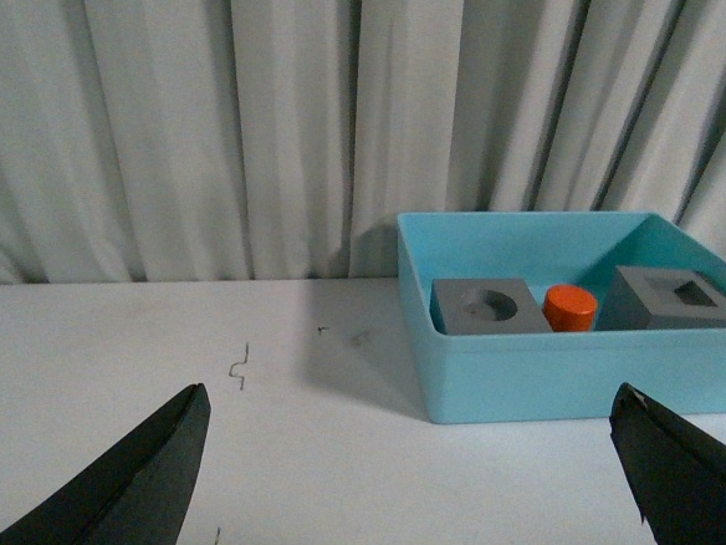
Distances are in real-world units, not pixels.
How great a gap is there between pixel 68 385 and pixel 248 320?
0.187 metres

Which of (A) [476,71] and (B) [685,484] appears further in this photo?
(A) [476,71]

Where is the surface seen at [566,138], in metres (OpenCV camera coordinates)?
(0.226, -0.148, 0.556)

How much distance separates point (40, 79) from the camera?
0.471m

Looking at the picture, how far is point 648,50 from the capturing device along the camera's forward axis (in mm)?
509

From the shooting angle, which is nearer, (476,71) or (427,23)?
(427,23)

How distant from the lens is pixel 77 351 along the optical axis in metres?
0.509

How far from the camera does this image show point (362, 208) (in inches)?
22.71

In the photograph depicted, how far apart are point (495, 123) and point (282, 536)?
458 millimetres

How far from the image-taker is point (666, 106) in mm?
539

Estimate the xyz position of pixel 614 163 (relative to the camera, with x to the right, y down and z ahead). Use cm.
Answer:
(30.0, -13.0, 59.6)

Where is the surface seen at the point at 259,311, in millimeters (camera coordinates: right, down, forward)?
(-121, 46, 575)

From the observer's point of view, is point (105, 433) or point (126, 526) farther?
point (105, 433)

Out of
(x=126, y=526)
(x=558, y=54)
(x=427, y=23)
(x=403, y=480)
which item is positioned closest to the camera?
(x=126, y=526)

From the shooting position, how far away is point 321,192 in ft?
1.866

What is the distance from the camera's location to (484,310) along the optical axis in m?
0.456

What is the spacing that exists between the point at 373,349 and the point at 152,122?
32.5cm

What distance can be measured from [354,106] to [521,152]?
0.640 ft

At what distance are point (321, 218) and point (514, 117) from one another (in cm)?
24.1

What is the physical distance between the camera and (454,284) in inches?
18.70

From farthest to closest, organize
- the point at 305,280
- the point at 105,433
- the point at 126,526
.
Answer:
the point at 305,280, the point at 105,433, the point at 126,526

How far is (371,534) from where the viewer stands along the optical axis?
0.342 metres

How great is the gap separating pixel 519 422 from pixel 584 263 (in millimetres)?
269
